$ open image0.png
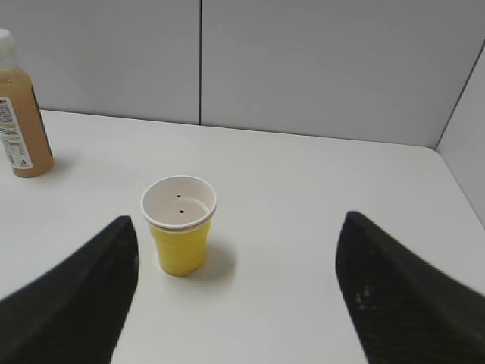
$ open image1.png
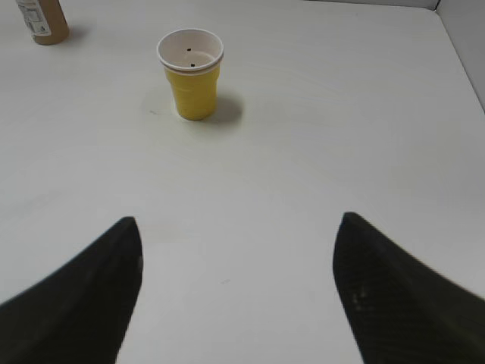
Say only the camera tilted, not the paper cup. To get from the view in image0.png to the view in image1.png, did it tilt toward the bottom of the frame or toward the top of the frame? toward the bottom of the frame
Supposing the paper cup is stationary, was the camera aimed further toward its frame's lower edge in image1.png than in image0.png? yes
